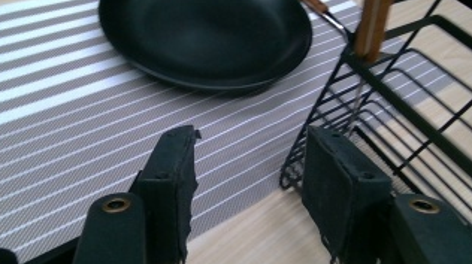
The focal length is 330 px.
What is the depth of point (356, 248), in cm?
7.7
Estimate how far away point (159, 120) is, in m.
0.270
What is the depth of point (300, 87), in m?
0.316
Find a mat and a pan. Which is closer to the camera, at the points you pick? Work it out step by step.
Mat: pixel (27, 100), depth: about 26.3 cm
Pan: pixel (203, 20), depth: about 34.2 cm
Compare the depths: 26.3 < 34.2
Closer: mat
